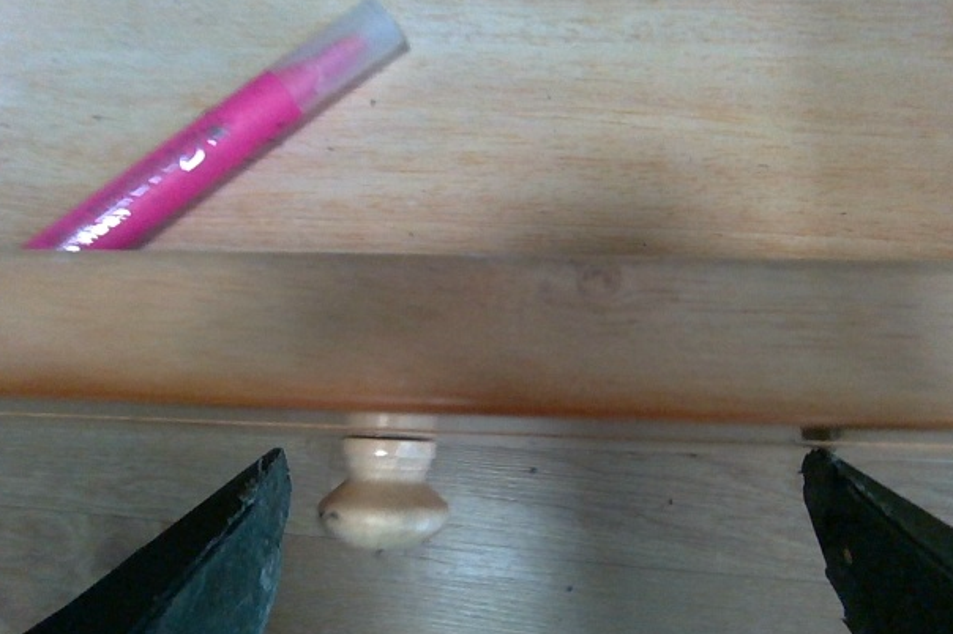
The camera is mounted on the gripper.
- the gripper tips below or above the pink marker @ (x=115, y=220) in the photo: below
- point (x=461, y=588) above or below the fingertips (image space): below
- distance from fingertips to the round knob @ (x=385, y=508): 0.032 metres
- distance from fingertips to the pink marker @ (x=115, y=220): 0.129 metres
